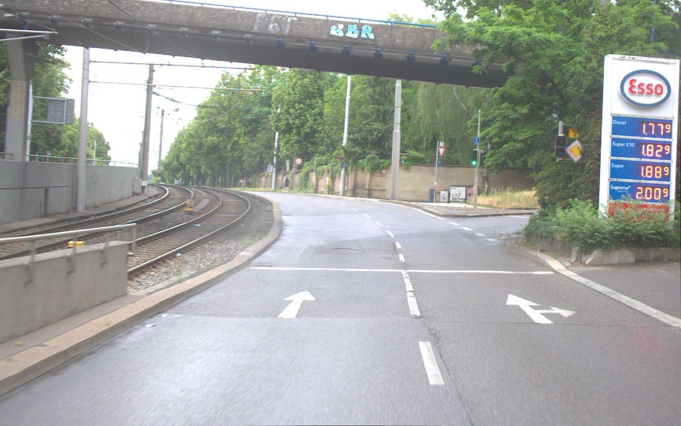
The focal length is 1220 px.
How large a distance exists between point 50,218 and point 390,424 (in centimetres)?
3259

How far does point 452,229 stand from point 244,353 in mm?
32224

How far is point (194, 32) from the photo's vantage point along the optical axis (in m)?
36.9

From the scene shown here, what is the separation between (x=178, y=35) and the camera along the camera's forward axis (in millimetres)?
37676

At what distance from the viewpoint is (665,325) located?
606 inches

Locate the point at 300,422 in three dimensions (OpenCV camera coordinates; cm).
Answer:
(-26, 144, 822)

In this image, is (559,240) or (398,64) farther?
(398,64)

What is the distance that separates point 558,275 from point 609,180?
594cm

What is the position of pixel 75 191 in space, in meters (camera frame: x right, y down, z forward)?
(-9.93, -0.66, 45.86)

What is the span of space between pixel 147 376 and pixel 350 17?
1118 inches

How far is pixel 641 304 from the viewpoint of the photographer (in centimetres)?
1795

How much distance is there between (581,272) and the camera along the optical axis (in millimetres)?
24708

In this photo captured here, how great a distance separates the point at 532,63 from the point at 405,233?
293 inches

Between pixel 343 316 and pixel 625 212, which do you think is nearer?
pixel 343 316

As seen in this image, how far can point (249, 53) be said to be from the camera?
39.4 metres

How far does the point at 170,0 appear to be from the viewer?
37551mm

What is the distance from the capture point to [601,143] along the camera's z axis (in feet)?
96.7

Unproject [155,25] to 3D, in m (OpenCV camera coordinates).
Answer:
(-5.60, -5.57, 37.18)

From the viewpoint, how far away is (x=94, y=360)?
1092cm

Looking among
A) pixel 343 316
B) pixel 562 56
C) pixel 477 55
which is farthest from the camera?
pixel 477 55

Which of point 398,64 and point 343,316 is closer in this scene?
point 343,316

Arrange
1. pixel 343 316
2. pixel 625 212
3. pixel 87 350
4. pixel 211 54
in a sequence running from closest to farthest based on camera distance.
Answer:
pixel 87 350 < pixel 343 316 < pixel 625 212 < pixel 211 54

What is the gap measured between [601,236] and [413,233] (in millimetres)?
14890
